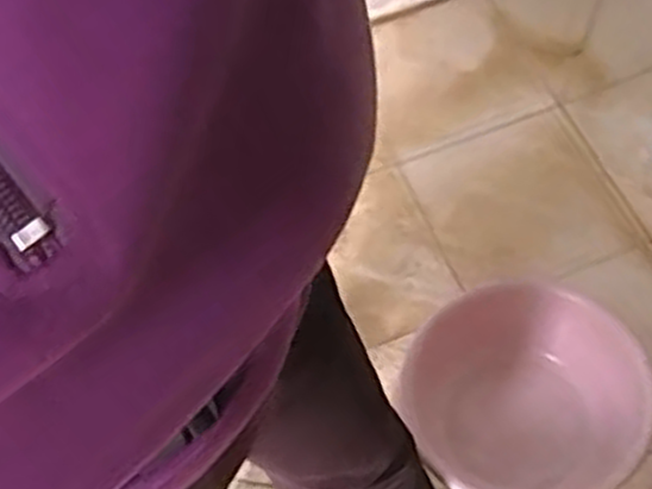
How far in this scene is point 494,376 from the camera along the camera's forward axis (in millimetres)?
1293

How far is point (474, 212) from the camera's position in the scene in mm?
1469

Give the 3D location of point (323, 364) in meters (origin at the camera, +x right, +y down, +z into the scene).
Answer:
(-0.002, 0.095, 0.698)

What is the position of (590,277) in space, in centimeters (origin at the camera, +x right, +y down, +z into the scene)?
(41.4, 5.4, 139.9)

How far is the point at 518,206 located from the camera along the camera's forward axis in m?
1.493

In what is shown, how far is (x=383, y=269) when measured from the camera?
1424 millimetres

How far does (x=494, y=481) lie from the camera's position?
48.68 inches

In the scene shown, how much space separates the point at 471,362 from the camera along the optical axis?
1.312m

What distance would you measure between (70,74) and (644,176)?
1.436m

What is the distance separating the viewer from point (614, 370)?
3.991 ft

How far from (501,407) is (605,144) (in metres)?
0.527

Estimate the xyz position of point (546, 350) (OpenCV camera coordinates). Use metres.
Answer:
(0.316, 0.153, 1.273)

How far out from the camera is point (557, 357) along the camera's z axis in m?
1.262

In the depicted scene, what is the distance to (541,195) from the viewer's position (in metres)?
1.513
